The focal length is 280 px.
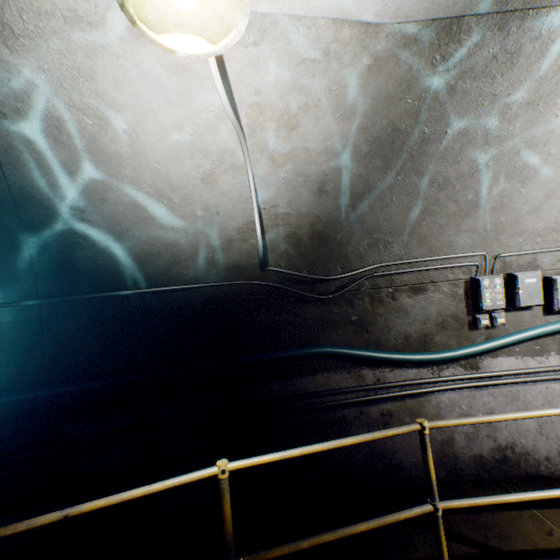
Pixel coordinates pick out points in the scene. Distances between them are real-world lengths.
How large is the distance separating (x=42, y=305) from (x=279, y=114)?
8.56 ft

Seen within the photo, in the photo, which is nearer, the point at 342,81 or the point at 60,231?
the point at 342,81

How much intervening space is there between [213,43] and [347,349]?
2.83 meters

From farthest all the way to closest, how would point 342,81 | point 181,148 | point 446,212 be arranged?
point 446,212 > point 181,148 > point 342,81

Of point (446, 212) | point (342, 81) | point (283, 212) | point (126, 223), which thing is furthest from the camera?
point (446, 212)

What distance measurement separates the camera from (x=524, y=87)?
2.28m

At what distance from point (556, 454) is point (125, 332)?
480 centimetres

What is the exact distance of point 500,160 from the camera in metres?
2.75

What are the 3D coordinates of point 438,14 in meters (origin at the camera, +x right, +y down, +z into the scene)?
(0.96, -1.60, 1.69)

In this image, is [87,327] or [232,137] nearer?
[232,137]

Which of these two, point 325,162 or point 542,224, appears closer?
point 325,162

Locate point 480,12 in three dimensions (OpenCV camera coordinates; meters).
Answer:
(1.22, -1.63, 1.71)

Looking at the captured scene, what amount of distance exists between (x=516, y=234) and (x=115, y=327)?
4353 mm

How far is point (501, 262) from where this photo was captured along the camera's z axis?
323 centimetres

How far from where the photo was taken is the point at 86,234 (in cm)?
242

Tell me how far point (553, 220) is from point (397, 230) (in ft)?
5.57

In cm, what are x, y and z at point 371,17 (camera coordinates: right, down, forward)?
(54, -156, 166)

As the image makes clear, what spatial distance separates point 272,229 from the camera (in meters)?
2.88

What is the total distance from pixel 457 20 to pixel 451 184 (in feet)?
4.57

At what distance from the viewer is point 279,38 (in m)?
1.80

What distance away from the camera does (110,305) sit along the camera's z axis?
104 inches

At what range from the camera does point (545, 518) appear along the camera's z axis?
99.2 inches

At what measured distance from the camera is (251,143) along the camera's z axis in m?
2.36
